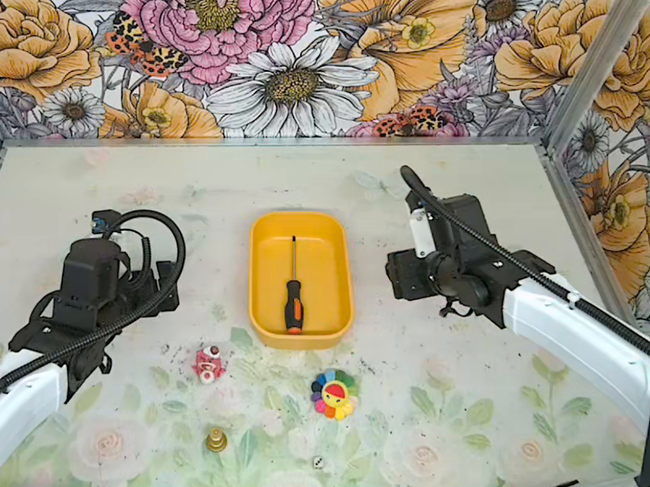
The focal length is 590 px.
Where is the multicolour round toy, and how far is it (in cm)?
(334, 392), 88.0 cm
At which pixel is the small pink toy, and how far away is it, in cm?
(209, 367), 88.0 cm
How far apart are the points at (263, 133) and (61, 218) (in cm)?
45.4
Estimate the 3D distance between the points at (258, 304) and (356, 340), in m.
0.170
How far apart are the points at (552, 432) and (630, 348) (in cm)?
43.5
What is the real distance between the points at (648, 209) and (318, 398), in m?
0.648
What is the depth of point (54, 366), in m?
0.574
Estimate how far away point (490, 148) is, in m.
1.258
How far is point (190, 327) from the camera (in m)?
0.975
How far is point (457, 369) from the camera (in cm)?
93.4
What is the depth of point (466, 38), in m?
1.097
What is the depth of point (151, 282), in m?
0.767
